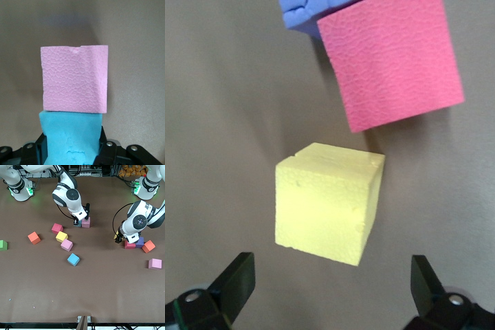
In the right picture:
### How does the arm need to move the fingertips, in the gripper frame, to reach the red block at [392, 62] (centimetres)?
Right by 3.1 cm, then up by 11.6 cm, then back by 2.4 cm

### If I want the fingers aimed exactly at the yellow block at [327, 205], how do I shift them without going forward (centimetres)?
Left by 0.3 cm, then up by 3.9 cm

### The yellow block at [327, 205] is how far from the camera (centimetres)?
16.1 cm

